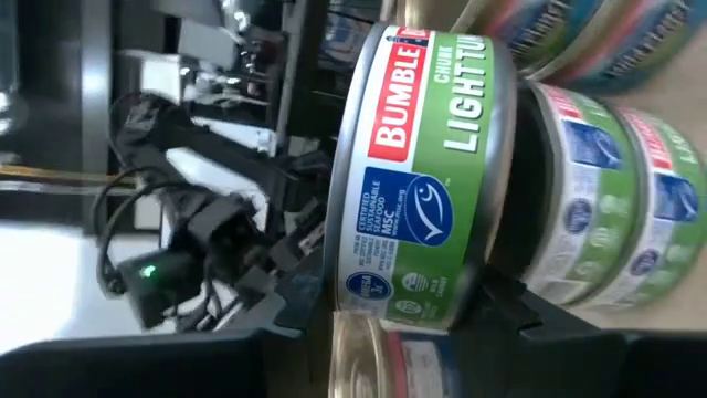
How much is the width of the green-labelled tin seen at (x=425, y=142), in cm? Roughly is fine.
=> 4 centimeters
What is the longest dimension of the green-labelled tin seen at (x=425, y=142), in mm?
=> 73 millimeters
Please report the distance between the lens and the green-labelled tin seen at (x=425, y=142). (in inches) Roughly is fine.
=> 3 inches
